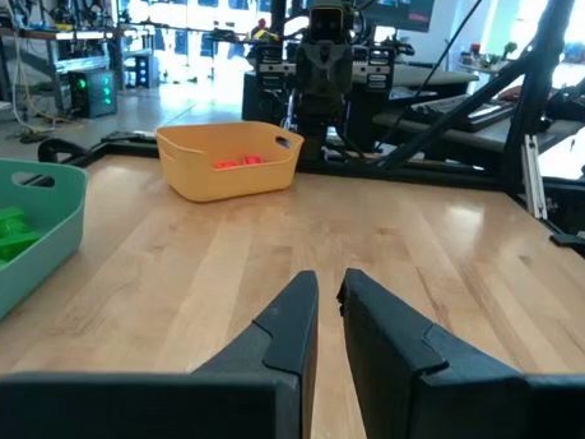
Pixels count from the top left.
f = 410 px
Query: I'm checking: the spot at pixel <449, 178> further than 200 centimetres from the camera?
Result: Nope.
Query: I'm checking: the spot at pixel <72, 47> further than 760 centimetres from the camera?
Result: Nope.
Query: I'm checking: the spot at pixel <284, 128> further than 100 centimetres from the camera?
Result: Nope.
Query: I'm checking: the spot at pixel <49, 240> further than 16 centimetres from the camera?
Result: Yep.
Query: I'm checking: the spot at pixel <317, 409> further than 19 centimetres from the camera?
Result: Yep.
